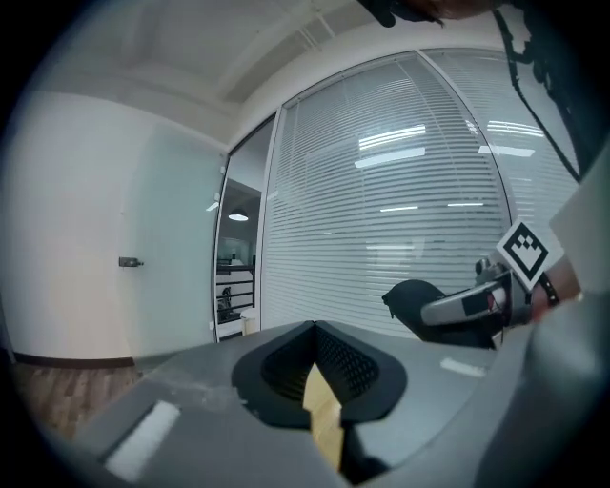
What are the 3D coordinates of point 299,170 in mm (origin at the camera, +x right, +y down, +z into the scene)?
(-36, -405, 728)

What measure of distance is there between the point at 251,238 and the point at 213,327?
1.510 m

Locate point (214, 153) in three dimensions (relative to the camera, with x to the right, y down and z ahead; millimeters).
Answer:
(-1017, -1011, 1286)

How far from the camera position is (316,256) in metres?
0.622

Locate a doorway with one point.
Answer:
[234, 272]

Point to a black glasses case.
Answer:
(412, 301)

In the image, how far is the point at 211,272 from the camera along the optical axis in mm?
1317

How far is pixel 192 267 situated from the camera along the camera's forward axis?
3.817ft

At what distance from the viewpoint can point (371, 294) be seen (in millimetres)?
479

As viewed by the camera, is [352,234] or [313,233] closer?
[352,234]

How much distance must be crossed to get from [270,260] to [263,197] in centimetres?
38.8

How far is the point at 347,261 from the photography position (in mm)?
545

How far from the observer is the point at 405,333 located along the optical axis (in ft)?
1.279

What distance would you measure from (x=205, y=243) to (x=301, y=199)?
116.5 centimetres

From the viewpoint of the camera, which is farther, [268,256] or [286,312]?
[268,256]

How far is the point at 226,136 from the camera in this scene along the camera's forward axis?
138.4 centimetres

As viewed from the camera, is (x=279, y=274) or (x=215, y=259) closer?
(x=279, y=274)

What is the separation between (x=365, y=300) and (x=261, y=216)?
2.308ft

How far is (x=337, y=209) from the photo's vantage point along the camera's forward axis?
58.9cm
